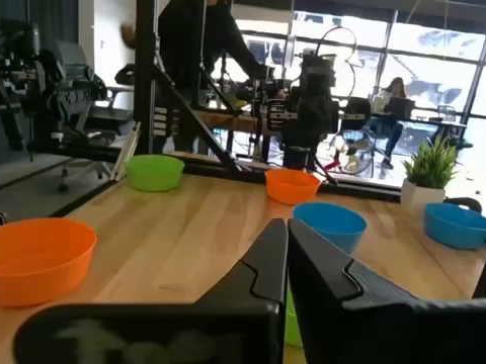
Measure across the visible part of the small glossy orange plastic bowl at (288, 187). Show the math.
Real size ≈ 10.6 cm
Opposite edges: (266, 187), (318, 187)
Apparent size = 318 - 266 = 52 px
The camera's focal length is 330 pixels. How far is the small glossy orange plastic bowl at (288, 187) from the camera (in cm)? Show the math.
Depth = focal length · real size / apparent size = 330 · 10.6 / 52 = 67.3 cm
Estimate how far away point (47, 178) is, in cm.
283.7
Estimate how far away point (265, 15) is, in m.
4.40
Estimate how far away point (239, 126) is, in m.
1.76
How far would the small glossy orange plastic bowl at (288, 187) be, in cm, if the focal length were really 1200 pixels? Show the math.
Depth = focal length · real size / apparent size = 1200 · 10.6 / 52 = 244.6 cm
